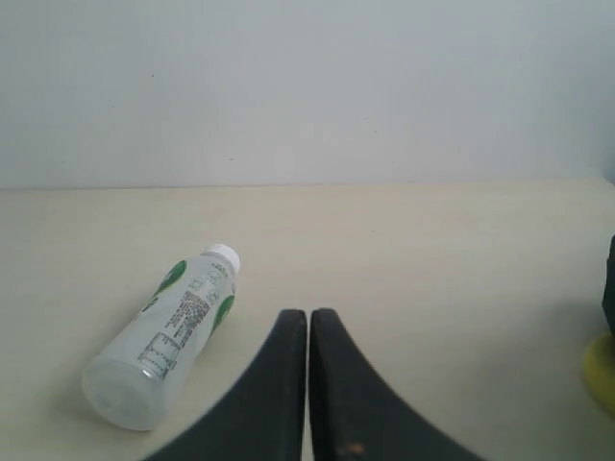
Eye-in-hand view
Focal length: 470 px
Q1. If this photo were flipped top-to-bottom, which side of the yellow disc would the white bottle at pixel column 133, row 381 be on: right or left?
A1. left

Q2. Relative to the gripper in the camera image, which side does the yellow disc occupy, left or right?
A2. right

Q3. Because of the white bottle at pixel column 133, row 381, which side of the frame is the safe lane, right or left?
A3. right

